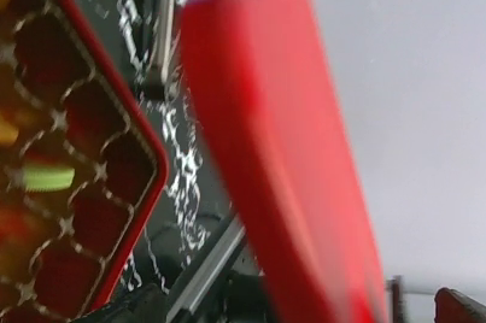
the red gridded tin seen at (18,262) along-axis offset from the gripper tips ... 6.8 centimetres
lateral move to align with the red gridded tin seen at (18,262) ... left 15.5 centimetres
